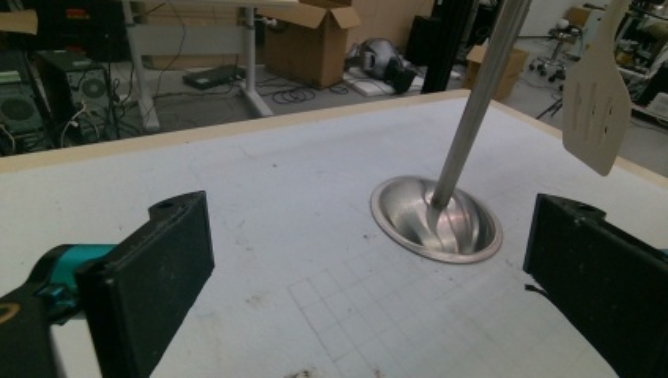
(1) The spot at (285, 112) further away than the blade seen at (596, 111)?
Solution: yes
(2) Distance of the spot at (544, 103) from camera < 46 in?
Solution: no
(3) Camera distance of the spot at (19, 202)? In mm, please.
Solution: 329 mm
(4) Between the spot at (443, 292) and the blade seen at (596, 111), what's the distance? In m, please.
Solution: 0.19 m
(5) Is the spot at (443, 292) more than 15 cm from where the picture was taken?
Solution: yes
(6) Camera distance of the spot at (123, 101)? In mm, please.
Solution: 1895 mm
